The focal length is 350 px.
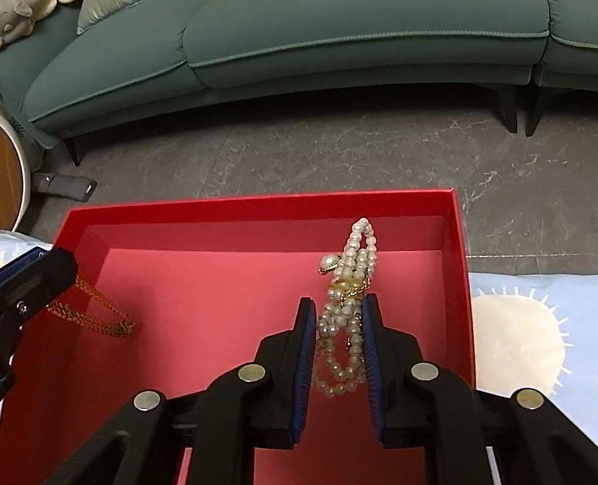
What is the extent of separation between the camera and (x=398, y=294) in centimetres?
16.7

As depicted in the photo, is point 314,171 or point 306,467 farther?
point 314,171

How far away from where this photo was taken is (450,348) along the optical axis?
0.442 ft

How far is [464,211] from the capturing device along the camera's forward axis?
61.2 centimetres

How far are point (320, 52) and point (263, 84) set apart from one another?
16.2cm

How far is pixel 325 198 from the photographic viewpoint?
0.510 ft

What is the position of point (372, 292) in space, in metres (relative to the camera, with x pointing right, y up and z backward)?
(0.037, -0.025, -0.171)

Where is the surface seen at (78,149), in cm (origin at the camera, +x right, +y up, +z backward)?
(-93.1, 36.2, -120.2)

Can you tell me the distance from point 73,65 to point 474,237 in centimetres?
107.2

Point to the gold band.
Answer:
[94, 321]

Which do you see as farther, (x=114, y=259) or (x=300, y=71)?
(x=300, y=71)

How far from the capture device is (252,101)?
991 millimetres

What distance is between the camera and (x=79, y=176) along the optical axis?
101.3 cm

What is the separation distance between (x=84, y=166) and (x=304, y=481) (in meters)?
1.331

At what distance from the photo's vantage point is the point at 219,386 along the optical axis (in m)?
0.075

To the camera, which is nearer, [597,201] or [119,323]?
[119,323]

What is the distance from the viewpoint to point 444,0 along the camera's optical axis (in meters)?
0.430

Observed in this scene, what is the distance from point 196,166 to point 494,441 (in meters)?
0.931
